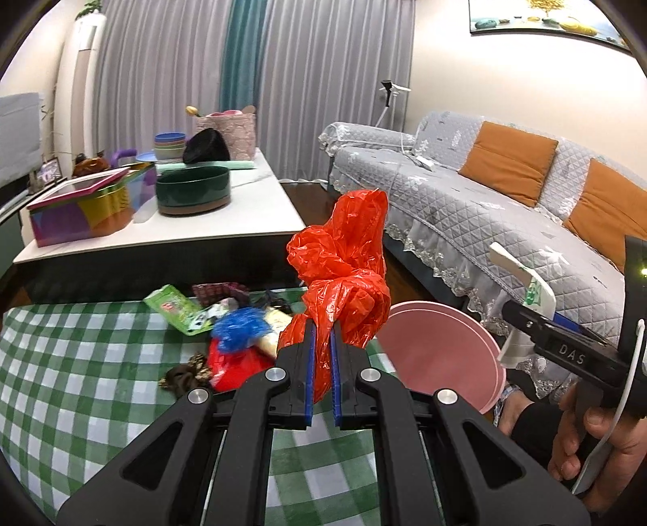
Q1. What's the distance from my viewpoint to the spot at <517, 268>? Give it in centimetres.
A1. 17.6 centimetres

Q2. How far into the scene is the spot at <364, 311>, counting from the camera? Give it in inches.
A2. 4.9 inches

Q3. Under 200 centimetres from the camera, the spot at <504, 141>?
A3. Yes

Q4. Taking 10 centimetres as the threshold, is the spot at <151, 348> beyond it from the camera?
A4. Yes

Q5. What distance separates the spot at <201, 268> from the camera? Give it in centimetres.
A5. 32.3 centimetres

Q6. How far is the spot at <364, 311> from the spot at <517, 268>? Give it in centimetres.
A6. 16.5 centimetres

